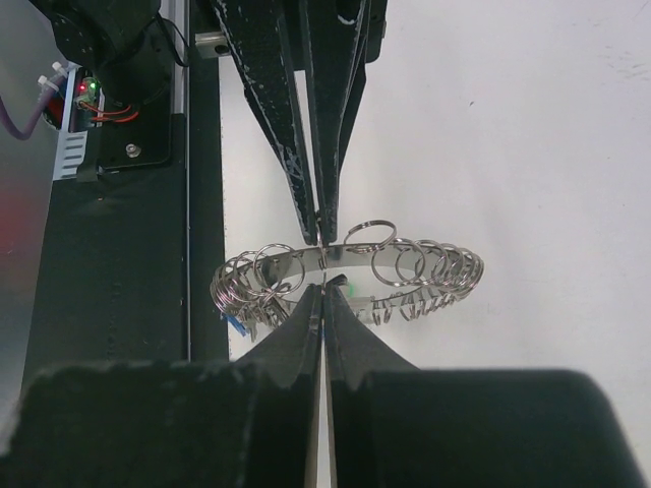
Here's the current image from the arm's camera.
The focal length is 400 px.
Prompt: If I'm looking through this camera, how far away is the surface at (95, 18)? A rough figure will do. Spell it out.
Response: thirty centimetres

Prompt: Does the surface at (629, 62) or the surface at (587, 233) sit farther from the camera?
Response: the surface at (629, 62)

Prompt: How much distance separates the camera from the surface at (586, 298)? A rough figure will do. Spell it out.
Response: thirty-five centimetres

Prompt: For this image, determine the depth of the surface at (633, 444). A rough figure will do. Spell it out.
Response: thirty-one centimetres

